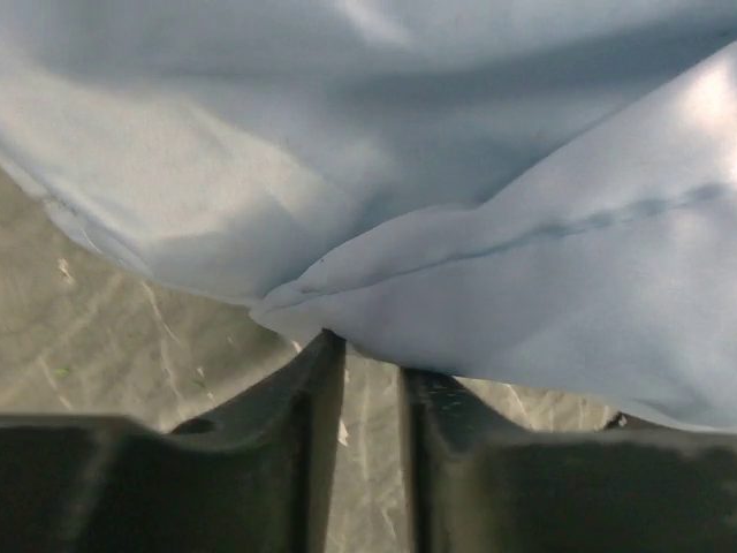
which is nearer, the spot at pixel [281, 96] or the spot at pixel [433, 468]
spot at pixel [433, 468]

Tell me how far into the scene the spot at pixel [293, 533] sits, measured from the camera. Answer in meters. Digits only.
0.087

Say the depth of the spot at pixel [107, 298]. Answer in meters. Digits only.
0.147

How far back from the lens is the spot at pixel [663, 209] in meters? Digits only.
0.110

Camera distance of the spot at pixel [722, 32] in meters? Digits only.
0.114

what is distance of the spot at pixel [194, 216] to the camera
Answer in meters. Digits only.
0.144

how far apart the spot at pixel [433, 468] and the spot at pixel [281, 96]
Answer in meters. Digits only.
0.111

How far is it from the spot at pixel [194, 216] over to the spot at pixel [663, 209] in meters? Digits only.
0.122

